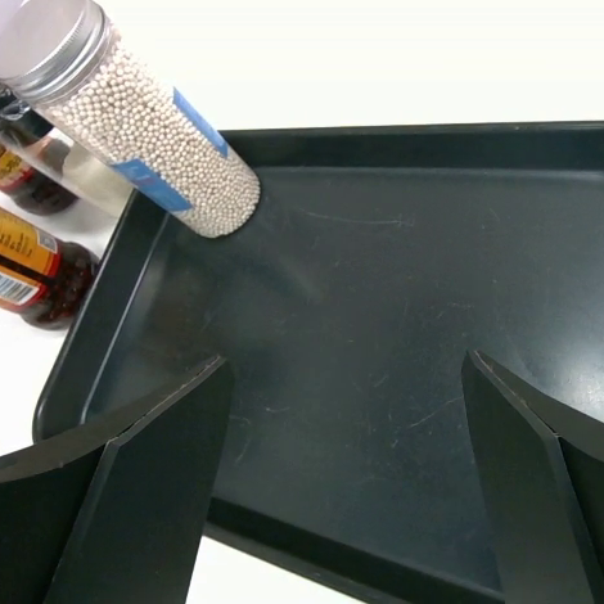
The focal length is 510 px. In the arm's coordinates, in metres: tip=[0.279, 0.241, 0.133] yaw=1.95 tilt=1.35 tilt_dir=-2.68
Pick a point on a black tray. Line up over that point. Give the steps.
Black tray: pixel (400, 249)
Spot straight below the gripper: (441, 436)
Offset right in the image ~ -0.014 m
Offset up in the image ~ 0.107 m
Image right, in the arm's axes = (cos(yaw), sin(yaw)) = (cos(1.95), sin(1.95)) = (-0.370, 0.929)
Image up, in the arm's axes = (-sin(yaw), cos(yaw)) = (-0.929, -0.370)
Move = offset right * image right + offset up * image up = -0.014 * (-0.370, 0.929) + 0.107 * (-0.929, -0.370) = (-0.094, -0.053) m
Target = tip + move = (0.279, 0.241) + (-0.094, -0.053) = (0.185, 0.188) m
Length of the move = sqrt((-0.094)**2 + (-0.053)**2) = 0.108 m
Already lined up (within 0.02 m)? 0.108 >= 0.02, so no
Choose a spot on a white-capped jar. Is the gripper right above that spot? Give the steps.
White-capped jar: pixel (62, 57)
Spot straight below the gripper: (441, 436)
Offset right in the image ~ -0.119 m
Offset up in the image ~ 0.145 m
Image right, in the arm's axes = (cos(yaw), sin(yaw)) = (cos(1.95), sin(1.95)) = (-0.370, 0.929)
Image up, in the arm's axes = (-sin(yaw), cos(yaw)) = (-0.929, -0.370)
Move = offset right * image right + offset up * image up = -0.119 * (-0.370, 0.929) + 0.145 * (-0.929, -0.370) = (-0.091, -0.164) m
Target = tip + move = (0.279, 0.241) + (-0.091, -0.164) = (0.188, 0.077) m
Length of the move = sqrt((-0.091)**2 + (-0.164)**2) = 0.188 m
Lined up (within 0.02 m)? 0.188 >= 0.02, so no
